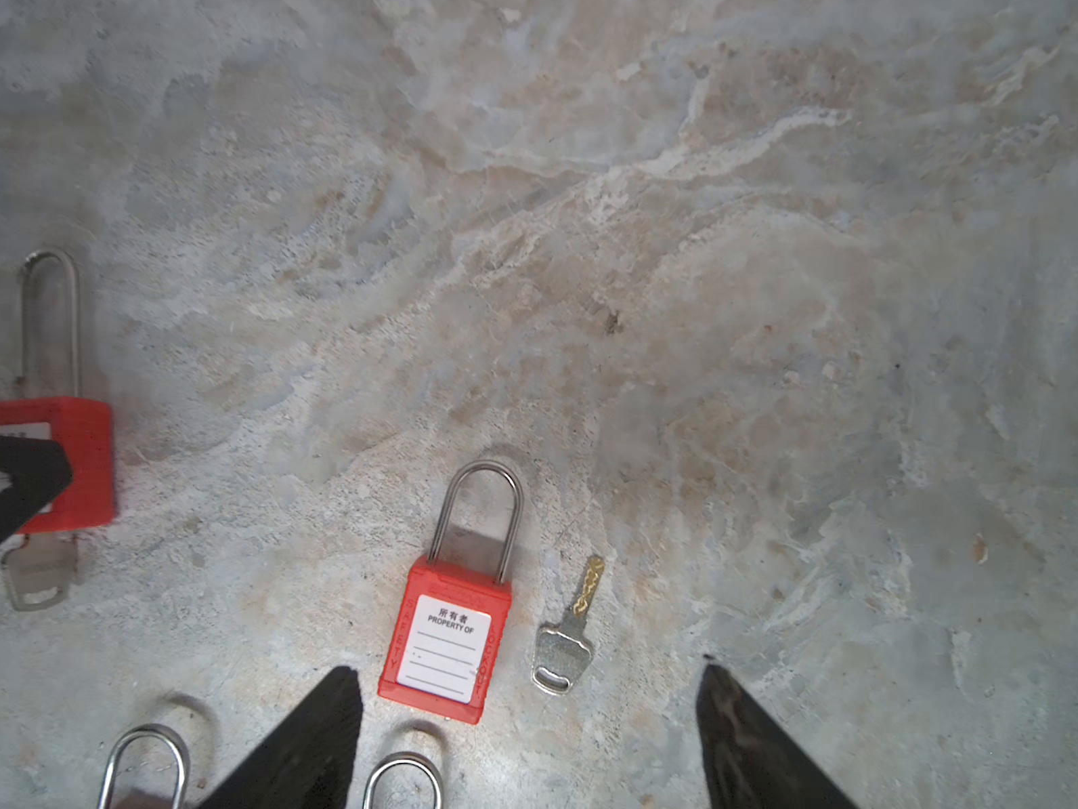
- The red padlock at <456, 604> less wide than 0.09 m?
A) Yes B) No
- A)
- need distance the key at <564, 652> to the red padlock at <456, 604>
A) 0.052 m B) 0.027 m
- A)
